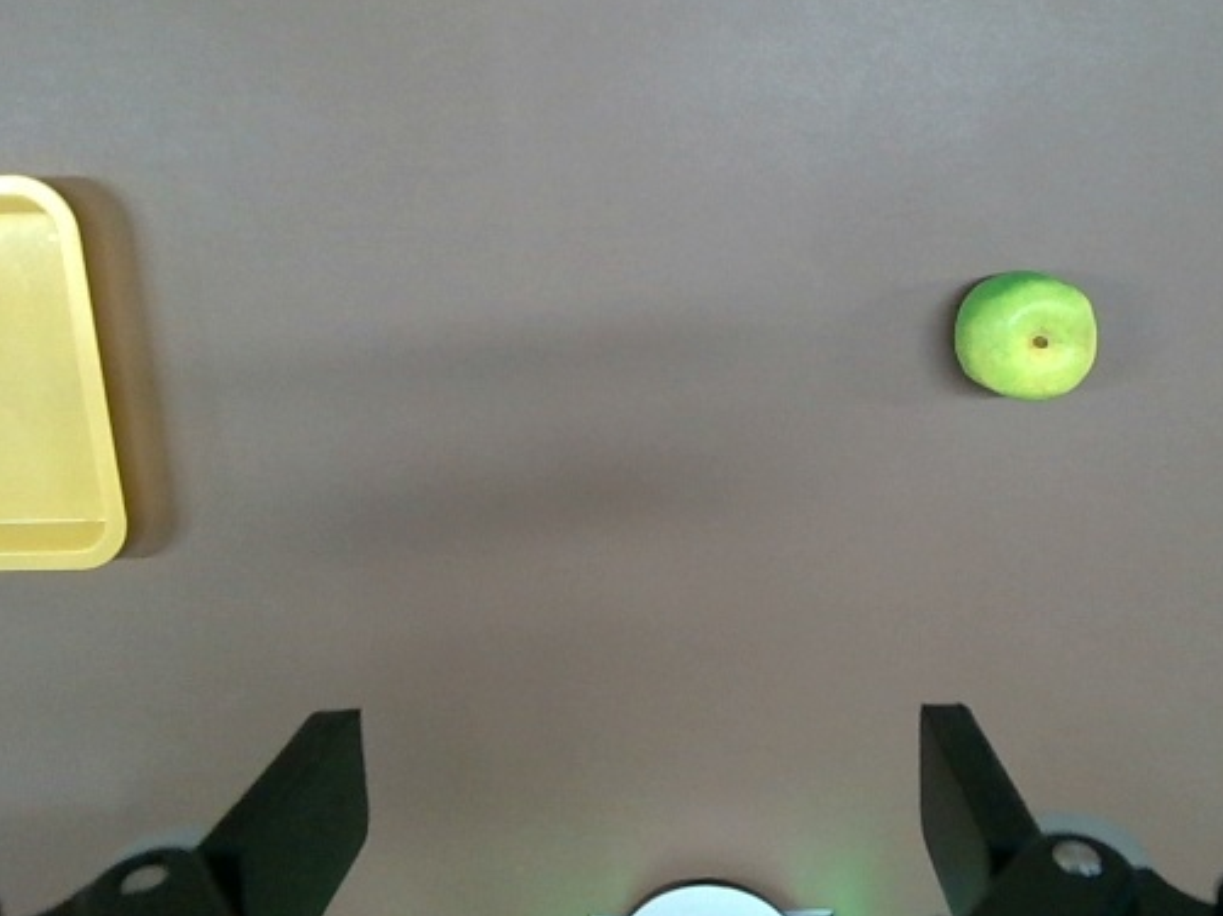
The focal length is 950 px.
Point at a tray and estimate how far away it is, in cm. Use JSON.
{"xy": [3, 378], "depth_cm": 64.5}
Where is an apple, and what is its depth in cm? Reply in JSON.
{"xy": [1026, 337], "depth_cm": 54.8}
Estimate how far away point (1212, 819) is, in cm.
68.5
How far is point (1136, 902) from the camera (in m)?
0.099
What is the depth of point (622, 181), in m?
0.603
